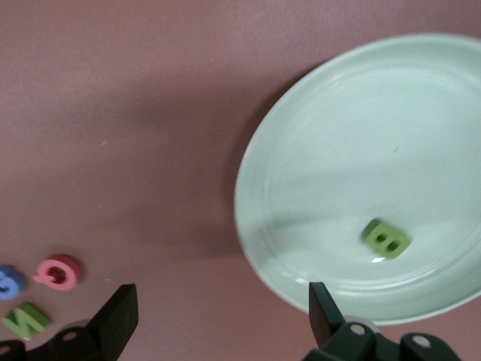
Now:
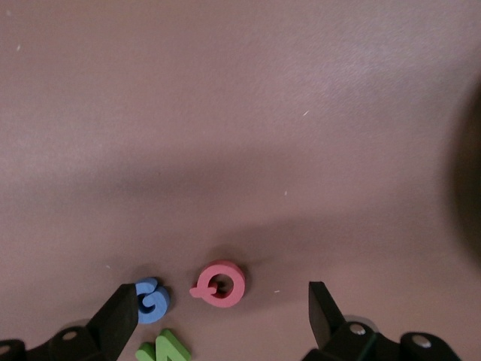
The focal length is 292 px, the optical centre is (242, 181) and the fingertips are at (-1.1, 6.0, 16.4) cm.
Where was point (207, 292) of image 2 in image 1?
[47, 279]
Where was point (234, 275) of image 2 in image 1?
[66, 268]
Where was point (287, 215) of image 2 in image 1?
[104, 223]
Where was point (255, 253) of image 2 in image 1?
[85, 251]
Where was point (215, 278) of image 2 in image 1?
[56, 268]
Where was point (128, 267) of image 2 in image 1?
out of view
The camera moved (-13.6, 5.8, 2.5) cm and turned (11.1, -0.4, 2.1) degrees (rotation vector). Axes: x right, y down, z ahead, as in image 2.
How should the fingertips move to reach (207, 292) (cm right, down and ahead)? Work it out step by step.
In image 1: (47, 279)
Lens distortion: small
Without the rotation = (47, 279) rotated by (-11.1, 0.4, -2.1) degrees = (37, 355)
Disparity in x = 37 - 207 = -170 px
Pixels from centre = 37 - 242 = -205 px
Depth = (focal length * move right - pixels from centre * move ahead) / disparity = (292 * (-13.6) - (-205) * 2.5) / (-170) = (-3971.2 - (-512.5)) / (-170) = -3458.7 / (-170) = 20.3 cm
Right of the camera = (x - centre x) * depth / focal length = (207 - 242) * 20.3 / 292 = -2.4 cm
Down from the camera = (y - centre y) * depth / focal length = (292 - 181) * 20.3 / 292 = 7.7 cm
From the fingertips = (right, down, depth) - fingertips = (-2.4, 7.7, 20.3) - (-1.1, 6.0, 16.4) = (-1.3, 1.7, 3.9) cm
Would closing now pinch that exact spot? no
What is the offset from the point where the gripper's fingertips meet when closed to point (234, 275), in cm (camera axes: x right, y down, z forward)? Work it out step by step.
In image 1: (66, 268)
Lens distortion: small
Without the rotation = (66, 268) rotated by (-11.1, 0.4, -2.1) degrees = (59, 341)
Disparity in x = 59 - 234 = -175 px
Pixels from centre = 59 - 242 = -183 px
Depth = (focal length * move right - pixels from centre * move ahead) / disparity = (292 * (-13.6) - (-183) * 2.5) / (-175) = (-3971.2 - (-457.5)) / (-175) = -3513.7 / (-175) = 20.1 cm
Right of the camera = (x - centre x) * depth / focal length = (234 - 242) * 20.1 / 292 = -0.6 cm
Down from the camera = (y - centre y) * depth / focal length = (275 - 181) * 20.1 / 292 = 6.5 cm
From the fingertips = (right, down, depth) - fingertips = (-0.6, 6.5, 20.1) - (-1.1, 6.0, 16.4) = (0.5, 0.5, 3.7) cm
Would closing now pinch that exact spot? no
